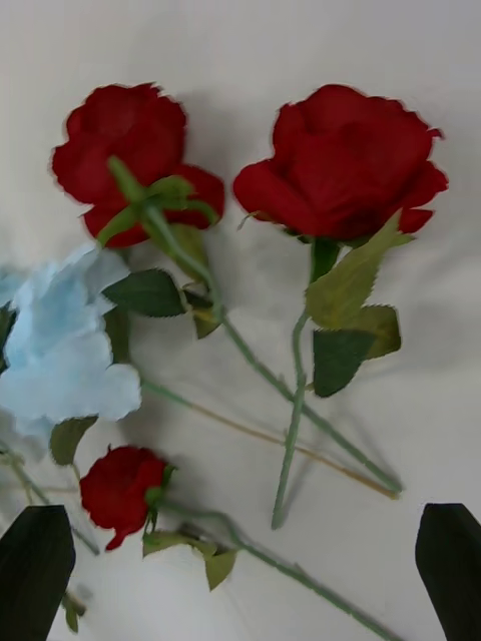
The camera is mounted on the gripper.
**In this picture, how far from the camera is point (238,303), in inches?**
10.9

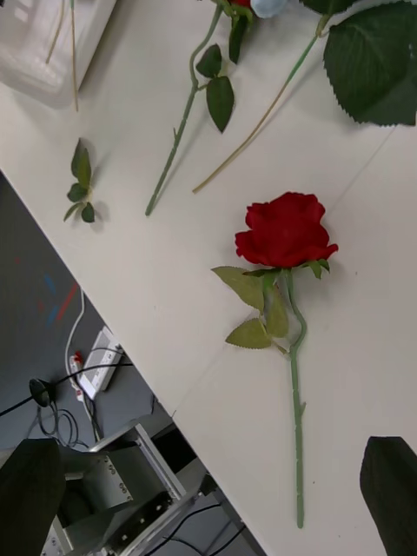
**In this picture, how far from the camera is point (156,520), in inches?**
23.1

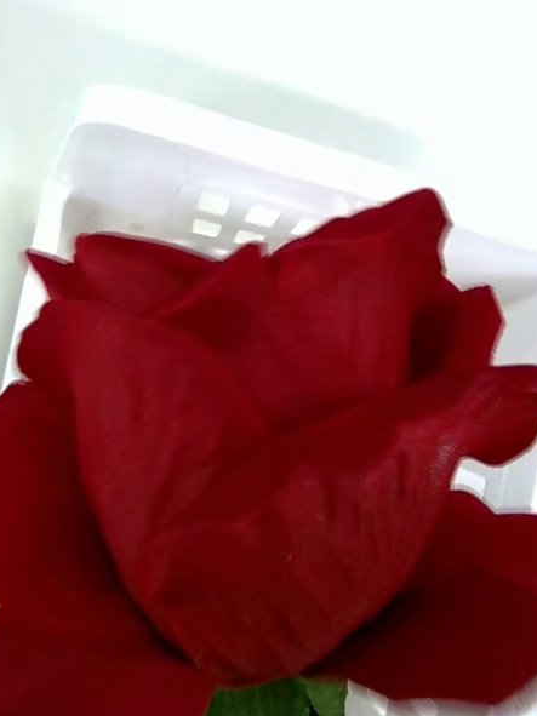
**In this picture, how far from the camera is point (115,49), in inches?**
11.2

